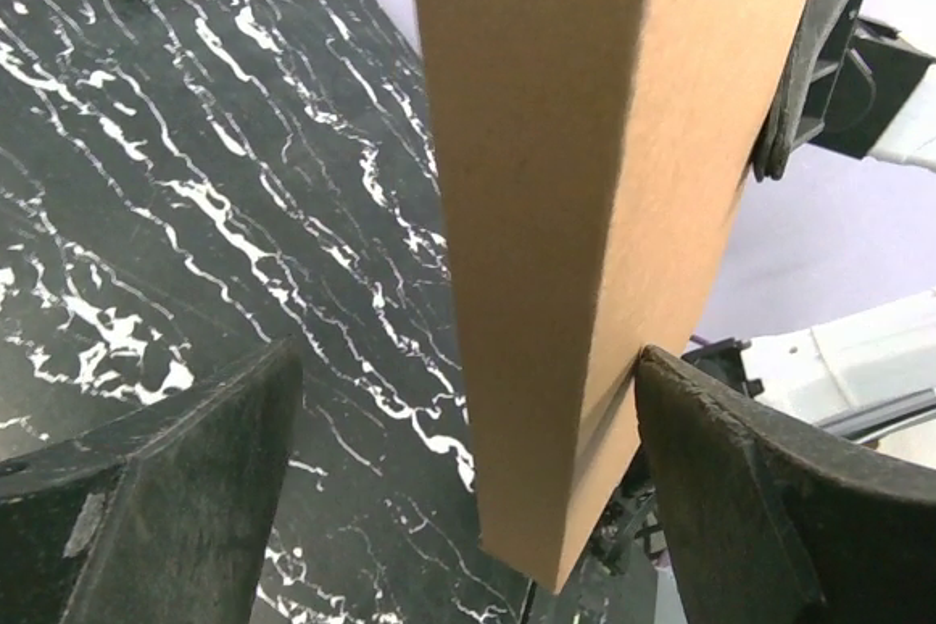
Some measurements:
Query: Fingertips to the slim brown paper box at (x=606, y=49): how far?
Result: It measures 3.8 inches.
